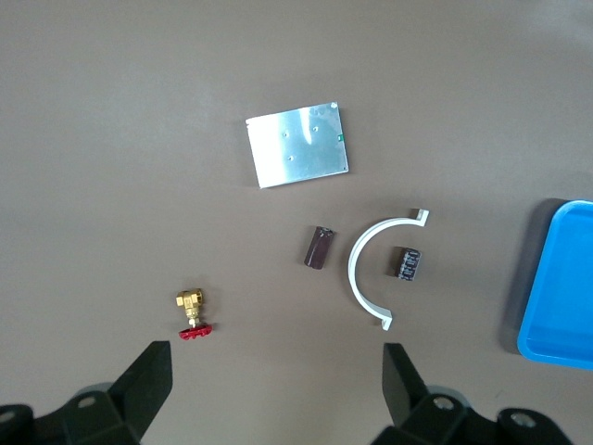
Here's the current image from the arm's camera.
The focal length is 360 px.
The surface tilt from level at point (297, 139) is 2°.
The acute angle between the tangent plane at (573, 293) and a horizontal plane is 0°.
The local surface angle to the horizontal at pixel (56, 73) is 0°.
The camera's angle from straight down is 9°.
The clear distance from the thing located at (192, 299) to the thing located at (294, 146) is 19.8 centimeters.
